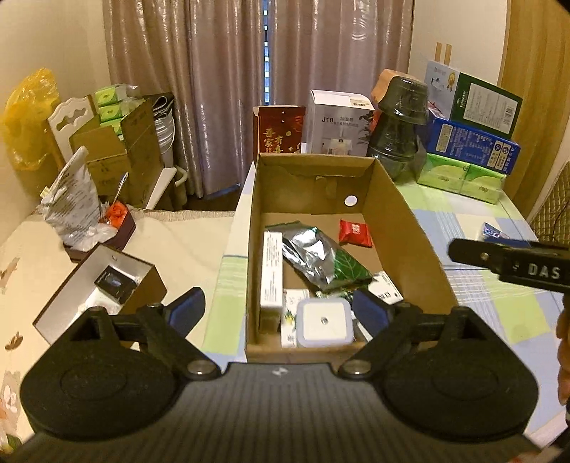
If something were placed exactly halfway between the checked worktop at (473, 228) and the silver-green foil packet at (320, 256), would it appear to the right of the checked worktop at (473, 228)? No.
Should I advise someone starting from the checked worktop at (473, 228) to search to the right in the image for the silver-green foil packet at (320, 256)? No.
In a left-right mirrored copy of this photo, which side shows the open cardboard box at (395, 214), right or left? Left.
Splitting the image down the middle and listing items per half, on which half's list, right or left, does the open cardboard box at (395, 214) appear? Right.
